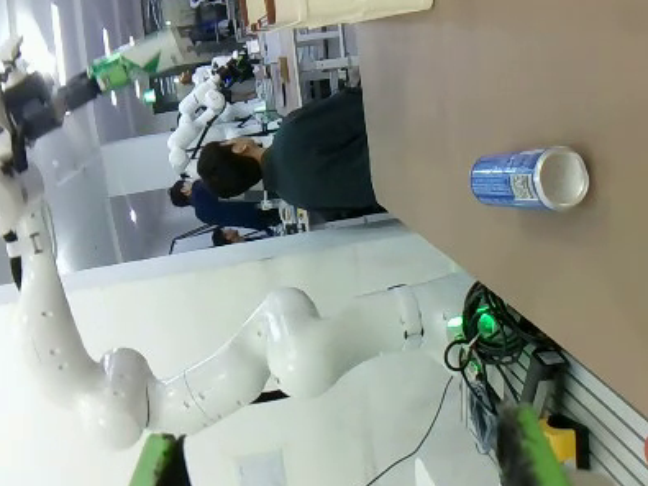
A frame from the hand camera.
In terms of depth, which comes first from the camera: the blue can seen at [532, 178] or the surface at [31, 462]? Between the blue can seen at [532, 178] and the surface at [31, 462], the one closer to the camera is the blue can seen at [532, 178].
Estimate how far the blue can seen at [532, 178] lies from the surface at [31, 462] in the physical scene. The distance separating the surface at [31, 462] and the blue can seen at [532, 178] is roughly 2.18 metres.
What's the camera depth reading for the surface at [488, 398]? From the lens, the surface at [488, 398] is about 1.00 metres away.
